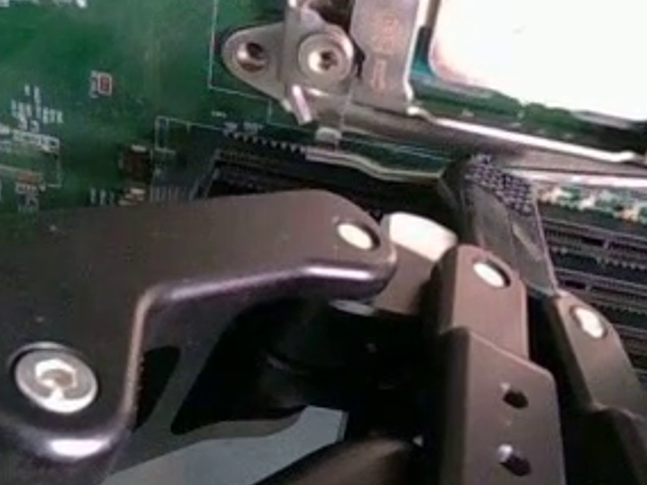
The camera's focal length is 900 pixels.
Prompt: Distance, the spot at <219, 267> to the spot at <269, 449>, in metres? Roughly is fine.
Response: Approx. 0.08 metres

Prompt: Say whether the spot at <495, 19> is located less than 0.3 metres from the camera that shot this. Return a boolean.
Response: True

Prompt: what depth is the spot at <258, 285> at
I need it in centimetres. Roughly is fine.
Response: Approx. 10 centimetres

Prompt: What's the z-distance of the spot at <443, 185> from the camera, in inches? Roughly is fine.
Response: Approx. 6 inches

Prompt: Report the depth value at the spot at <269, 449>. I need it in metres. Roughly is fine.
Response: Approx. 0.17 metres

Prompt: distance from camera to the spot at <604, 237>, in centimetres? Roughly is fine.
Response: Approx. 16 centimetres

